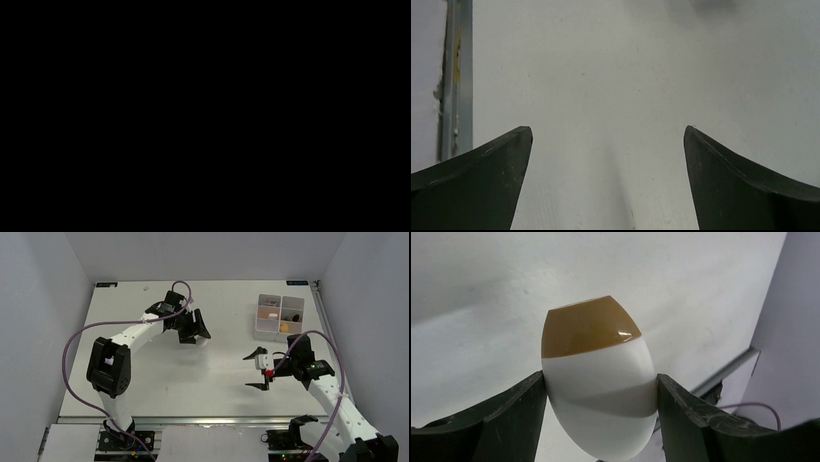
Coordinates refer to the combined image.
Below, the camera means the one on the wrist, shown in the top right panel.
**Question:** Say the depth of the metal rail at 456,39. Round it.
**Answer:** 15in

**Question:** Is the target, the metal rail at 456,39, left or right of where the fingers are?
**Answer:** left

